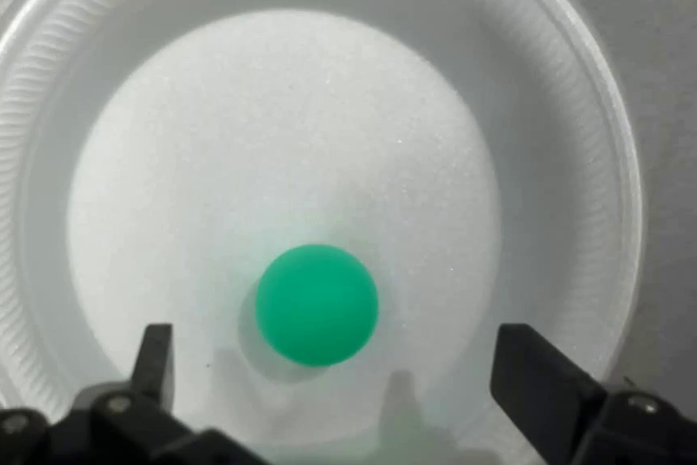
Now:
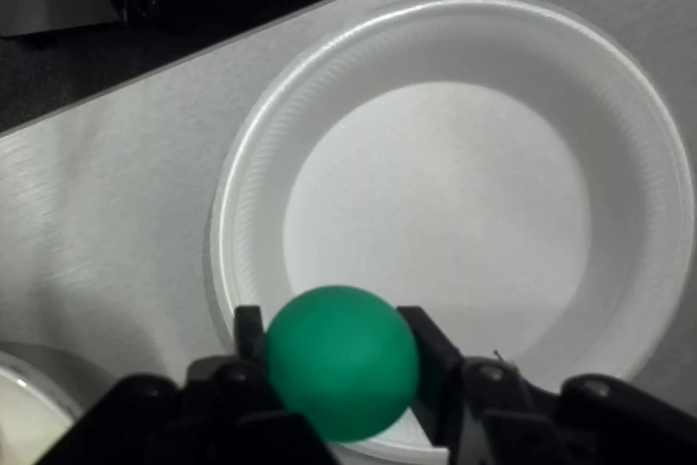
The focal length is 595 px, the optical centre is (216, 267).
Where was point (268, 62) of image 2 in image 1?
out of view
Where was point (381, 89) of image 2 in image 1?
[220, 8]
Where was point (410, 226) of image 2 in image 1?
[249, 212]
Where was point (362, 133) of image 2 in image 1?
[190, 69]
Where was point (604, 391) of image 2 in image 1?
on the gripper
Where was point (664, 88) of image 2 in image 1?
[610, 58]
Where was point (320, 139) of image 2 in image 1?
[130, 71]
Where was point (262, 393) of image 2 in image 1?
on the gripper
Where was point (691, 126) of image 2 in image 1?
[642, 115]
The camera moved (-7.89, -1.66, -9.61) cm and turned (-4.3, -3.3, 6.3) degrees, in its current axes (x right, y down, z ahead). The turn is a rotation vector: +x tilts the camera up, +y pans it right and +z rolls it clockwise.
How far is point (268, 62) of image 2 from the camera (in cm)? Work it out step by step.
Same point in image 1: out of view, so can't triangulate
Estimated depth: about 29.9 cm
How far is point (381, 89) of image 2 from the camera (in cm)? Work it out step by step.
Same point in image 1: (220, 8)
Lens distortion: small
Corrected for the turn = (220, 8) rotated by (4.3, 3.3, -6.3) degrees = (223, -48)
Disparity in x = 223 - 381 = -158 px
Pixels from centre = 223 - 216 = 7 px
Depth = (focal length * move right - pixels from centre * move ahead) / disparity = (595 * (-7.89) - 7 * (-9.61)) / (-158) = (-4694.55 - (-67.27)) / (-158) = -4627.28 / (-158) = 29.3 cm
